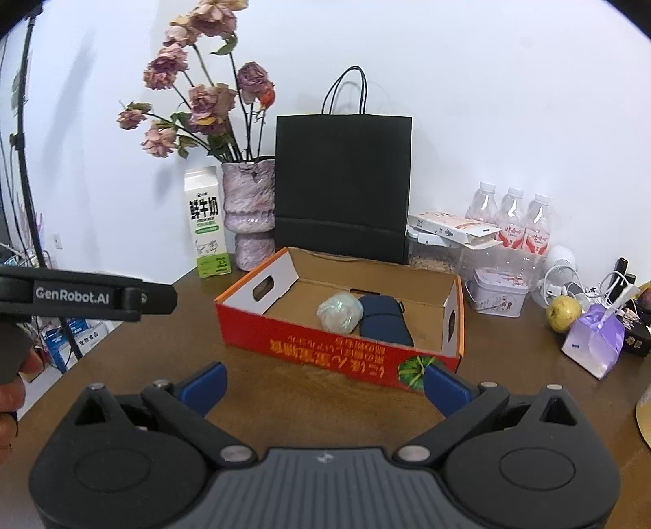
deeper object, pixel (291,308) vs pixel (224,247):
Pixel (224,247)
pixel (276,57) depth from viewpoint:
0.505 m
pixel (307,392) distance from viewpoint:
0.353 m
farther item, pixel (144,106) vs pixel (176,468):
Pixel (144,106)
